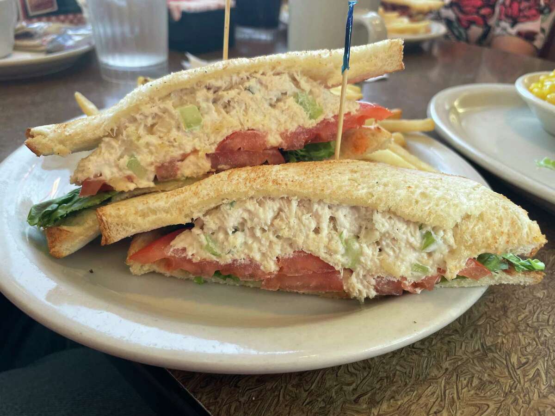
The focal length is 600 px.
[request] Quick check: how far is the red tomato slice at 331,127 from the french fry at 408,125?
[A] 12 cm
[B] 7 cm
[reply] B
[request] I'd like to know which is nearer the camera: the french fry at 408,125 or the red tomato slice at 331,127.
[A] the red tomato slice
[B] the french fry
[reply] A
